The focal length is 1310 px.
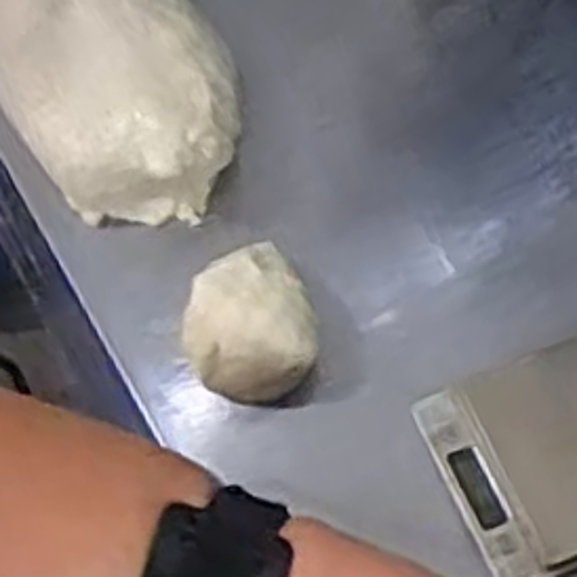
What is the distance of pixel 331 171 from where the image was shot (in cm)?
80.9

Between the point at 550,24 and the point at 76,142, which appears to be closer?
the point at 76,142

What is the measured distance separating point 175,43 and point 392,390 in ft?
0.726

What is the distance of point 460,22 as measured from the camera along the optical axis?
0.799 meters

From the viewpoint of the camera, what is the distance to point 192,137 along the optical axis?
66.9 cm

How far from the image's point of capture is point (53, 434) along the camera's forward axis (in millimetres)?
363

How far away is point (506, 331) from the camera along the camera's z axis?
2.223 feet

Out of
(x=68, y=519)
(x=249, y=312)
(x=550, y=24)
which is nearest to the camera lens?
(x=68, y=519)

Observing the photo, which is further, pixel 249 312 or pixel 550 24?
pixel 550 24

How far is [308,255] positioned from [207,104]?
0.456 ft

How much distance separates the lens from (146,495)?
1.164 feet

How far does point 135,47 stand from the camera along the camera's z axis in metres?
0.702

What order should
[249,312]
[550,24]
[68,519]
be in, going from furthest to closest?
[550,24], [249,312], [68,519]

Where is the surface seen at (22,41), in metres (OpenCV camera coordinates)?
(-0.140, -0.131, 0.701)

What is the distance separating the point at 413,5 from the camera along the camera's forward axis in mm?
816

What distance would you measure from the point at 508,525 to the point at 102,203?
10.59 inches

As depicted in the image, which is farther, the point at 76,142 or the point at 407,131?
the point at 407,131

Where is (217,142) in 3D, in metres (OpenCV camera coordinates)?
(-0.036, -0.076, 0.680)

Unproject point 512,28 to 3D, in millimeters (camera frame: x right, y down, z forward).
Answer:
(136, -157, 787)

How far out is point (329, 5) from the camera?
2.774 ft

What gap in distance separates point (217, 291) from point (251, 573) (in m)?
0.311

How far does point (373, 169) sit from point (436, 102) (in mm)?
56

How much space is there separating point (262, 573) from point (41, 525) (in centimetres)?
5.9
